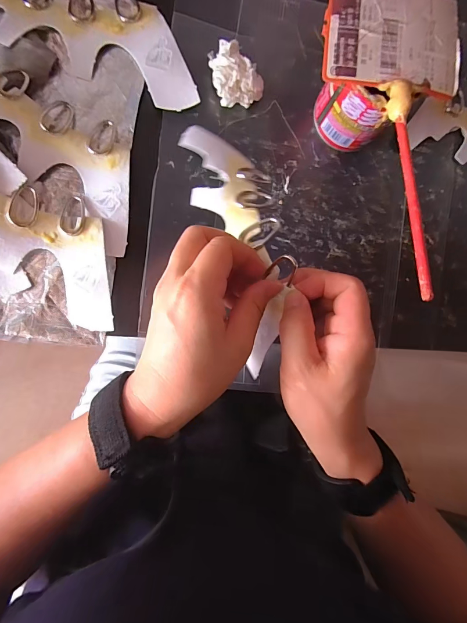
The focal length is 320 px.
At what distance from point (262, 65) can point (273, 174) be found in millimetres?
98

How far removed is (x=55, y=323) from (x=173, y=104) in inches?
8.24

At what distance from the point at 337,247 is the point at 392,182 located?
0.082 m

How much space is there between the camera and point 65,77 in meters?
0.276

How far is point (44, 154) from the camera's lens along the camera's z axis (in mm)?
264

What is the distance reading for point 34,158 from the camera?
0.861 ft

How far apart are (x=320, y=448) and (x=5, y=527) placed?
19.1 cm

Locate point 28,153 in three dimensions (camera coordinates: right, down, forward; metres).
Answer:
(-0.165, -0.128, 0.261)

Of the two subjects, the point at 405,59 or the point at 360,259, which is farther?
the point at 360,259

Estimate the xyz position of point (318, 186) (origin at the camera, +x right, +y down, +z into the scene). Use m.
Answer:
(0.077, -0.114, 0.297)

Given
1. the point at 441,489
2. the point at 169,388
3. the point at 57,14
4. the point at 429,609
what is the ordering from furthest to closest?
the point at 441,489 > the point at 57,14 > the point at 429,609 > the point at 169,388

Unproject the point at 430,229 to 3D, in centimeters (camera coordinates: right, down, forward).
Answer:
(18.4, -7.6, 30.3)

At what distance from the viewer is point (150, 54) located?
270mm

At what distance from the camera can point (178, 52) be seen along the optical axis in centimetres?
27.0

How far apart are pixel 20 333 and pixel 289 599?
28.9cm

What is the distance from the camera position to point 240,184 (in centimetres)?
25.8

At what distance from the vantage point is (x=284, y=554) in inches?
9.79

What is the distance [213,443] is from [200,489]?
0.036 meters

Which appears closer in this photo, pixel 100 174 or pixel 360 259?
pixel 100 174

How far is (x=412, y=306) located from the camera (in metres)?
0.304

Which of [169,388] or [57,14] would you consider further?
[57,14]

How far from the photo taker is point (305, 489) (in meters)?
0.260

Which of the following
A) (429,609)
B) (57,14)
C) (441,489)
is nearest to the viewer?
(429,609)
